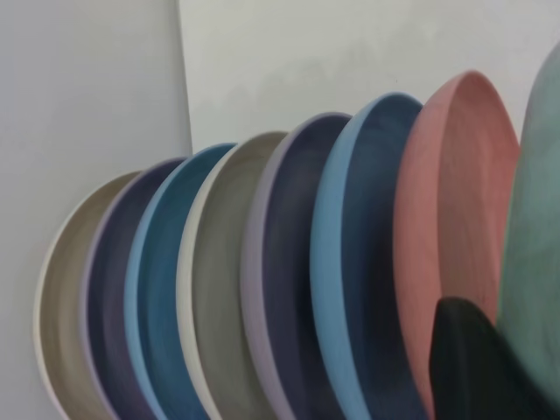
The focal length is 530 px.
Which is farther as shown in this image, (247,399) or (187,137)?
(187,137)

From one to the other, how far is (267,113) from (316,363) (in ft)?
0.88

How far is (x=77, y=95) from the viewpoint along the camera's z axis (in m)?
0.40

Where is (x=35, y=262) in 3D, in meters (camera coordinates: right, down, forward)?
(-0.165, 0.030, 0.357)

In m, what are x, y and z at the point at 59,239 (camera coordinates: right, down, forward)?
(-0.132, 0.013, 0.315)

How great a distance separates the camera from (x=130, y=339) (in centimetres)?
26.1

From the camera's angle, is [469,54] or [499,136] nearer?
[499,136]

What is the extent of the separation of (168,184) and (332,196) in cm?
10.3

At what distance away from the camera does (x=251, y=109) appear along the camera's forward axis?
0.47 m

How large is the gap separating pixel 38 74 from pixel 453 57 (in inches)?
11.59

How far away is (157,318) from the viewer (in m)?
0.26

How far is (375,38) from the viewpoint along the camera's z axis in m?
0.42

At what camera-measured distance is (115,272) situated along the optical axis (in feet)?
0.95

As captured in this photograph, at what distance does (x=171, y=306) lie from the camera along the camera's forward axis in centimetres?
27.0

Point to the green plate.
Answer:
[537, 246]

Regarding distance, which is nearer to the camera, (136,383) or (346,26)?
(136,383)

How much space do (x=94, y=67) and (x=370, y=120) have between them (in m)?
0.25

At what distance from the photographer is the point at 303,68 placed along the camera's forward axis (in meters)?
0.45
